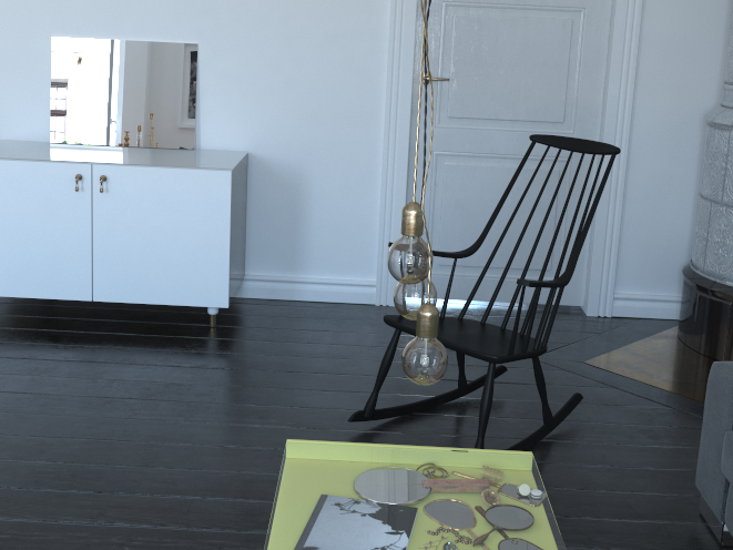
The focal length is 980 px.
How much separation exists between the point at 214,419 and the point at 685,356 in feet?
6.99

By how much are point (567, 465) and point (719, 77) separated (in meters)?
2.26

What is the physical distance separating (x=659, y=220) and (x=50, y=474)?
3074 mm

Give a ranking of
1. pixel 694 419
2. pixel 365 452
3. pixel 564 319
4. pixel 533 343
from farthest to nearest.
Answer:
1. pixel 365 452
2. pixel 564 319
3. pixel 694 419
4. pixel 533 343

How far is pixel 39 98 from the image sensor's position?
4.63 m

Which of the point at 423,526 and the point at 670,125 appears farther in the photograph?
the point at 423,526

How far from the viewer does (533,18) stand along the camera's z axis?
14.9 ft

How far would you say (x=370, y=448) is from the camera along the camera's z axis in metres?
10.1

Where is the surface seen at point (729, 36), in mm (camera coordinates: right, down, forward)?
(1701, -1120, 4519)

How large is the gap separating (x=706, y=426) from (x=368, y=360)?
1.55 meters

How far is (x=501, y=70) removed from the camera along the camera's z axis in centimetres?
462

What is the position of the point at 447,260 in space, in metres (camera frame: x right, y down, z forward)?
(0.40, -0.08, 4.88)

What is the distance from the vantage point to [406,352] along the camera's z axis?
156 cm

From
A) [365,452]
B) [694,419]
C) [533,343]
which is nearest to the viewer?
[533,343]

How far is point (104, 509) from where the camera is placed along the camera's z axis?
2.86 meters

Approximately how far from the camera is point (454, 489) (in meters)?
10.6

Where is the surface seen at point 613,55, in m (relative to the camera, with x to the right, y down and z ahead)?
(1.16, -1.03, 4.52)

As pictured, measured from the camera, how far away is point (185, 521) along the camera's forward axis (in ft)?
9.23

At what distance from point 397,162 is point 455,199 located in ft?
1.17

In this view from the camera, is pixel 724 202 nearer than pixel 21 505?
No

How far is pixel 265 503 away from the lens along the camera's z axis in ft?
9.62

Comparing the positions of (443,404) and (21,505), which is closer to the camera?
(21,505)

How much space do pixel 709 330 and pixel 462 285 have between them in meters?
1.19
